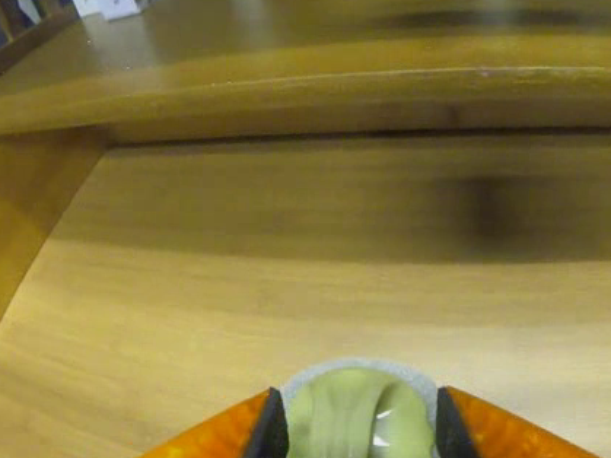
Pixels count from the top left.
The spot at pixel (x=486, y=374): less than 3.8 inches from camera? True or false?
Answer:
False
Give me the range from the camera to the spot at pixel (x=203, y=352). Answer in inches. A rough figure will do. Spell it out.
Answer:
Nine inches
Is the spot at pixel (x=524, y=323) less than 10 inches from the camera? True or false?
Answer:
True
